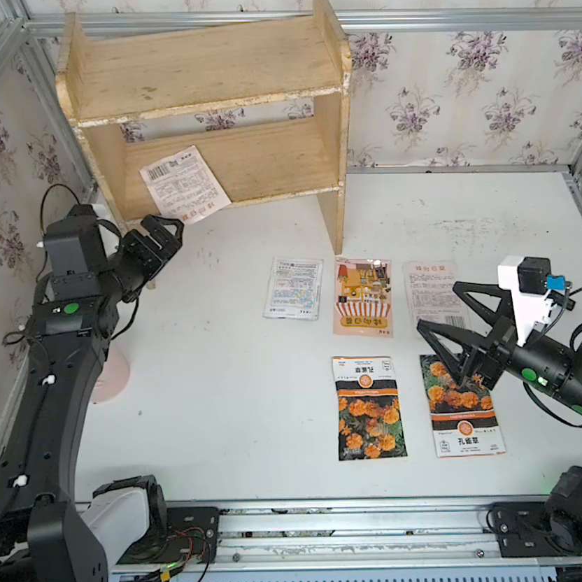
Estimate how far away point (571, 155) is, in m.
1.259
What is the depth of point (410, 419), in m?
0.858
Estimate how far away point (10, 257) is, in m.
0.956
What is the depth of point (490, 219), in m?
1.137
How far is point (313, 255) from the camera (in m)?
1.074
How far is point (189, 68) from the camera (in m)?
0.772
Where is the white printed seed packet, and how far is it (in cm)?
(295, 284), 102.2 cm
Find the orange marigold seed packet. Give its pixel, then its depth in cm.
(370, 424), 84.6 cm
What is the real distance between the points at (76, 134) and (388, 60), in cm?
63.4
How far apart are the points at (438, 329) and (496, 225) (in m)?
0.631
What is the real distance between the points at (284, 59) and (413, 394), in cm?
59.9
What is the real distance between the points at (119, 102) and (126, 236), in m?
0.190
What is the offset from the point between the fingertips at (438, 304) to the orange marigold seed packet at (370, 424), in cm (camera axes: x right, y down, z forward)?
-6.1, 23.5, 22.2
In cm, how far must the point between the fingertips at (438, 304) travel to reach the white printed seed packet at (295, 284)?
44.3
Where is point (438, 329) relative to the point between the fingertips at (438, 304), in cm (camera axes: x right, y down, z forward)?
-1.3, 1.9, -5.5
